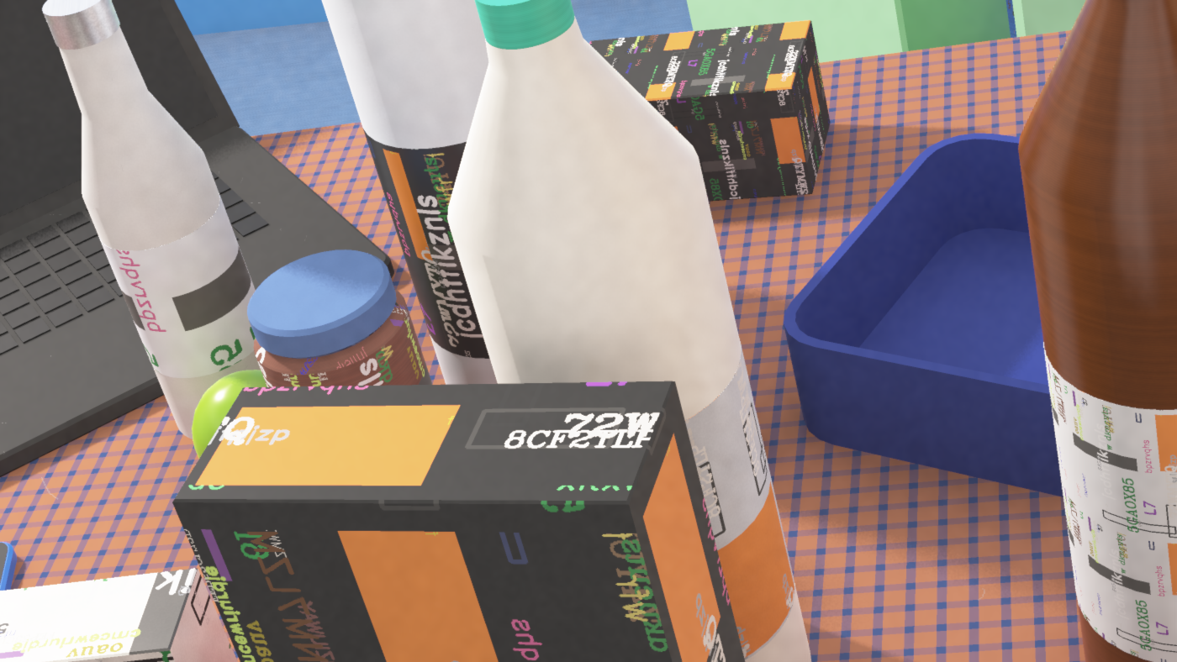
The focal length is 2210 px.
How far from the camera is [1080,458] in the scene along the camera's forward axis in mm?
747

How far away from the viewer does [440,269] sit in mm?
1003

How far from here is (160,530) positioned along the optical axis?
1.042 meters

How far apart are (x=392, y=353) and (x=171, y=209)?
14.8cm

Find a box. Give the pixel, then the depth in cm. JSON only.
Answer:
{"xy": [736, 102], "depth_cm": 113.2}

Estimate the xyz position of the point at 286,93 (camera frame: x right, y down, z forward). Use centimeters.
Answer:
(-48.3, -38.0, 353.0)

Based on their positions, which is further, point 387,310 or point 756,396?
point 756,396

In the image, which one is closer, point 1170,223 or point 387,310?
point 1170,223

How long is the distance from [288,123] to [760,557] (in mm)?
2716

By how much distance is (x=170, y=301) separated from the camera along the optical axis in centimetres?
104.4

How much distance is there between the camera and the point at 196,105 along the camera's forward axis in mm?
1336

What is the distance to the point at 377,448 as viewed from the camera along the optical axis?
70.3cm

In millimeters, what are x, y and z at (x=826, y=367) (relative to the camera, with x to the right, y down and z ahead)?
(103, 16, 955)

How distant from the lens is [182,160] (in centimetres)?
102.2

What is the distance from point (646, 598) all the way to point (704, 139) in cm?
51.0

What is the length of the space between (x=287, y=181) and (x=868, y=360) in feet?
1.487

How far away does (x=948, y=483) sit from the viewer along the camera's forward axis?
94.3cm
